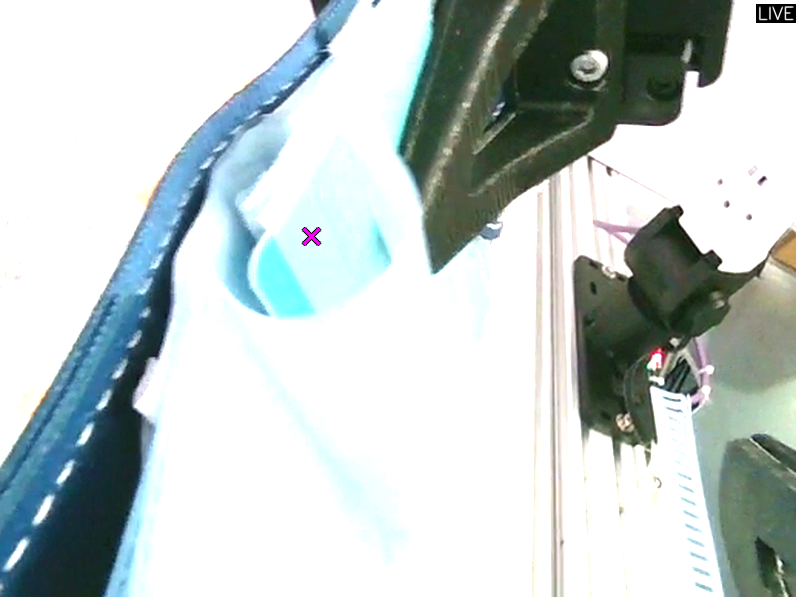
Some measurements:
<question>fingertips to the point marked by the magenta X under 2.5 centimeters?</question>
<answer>No</answer>
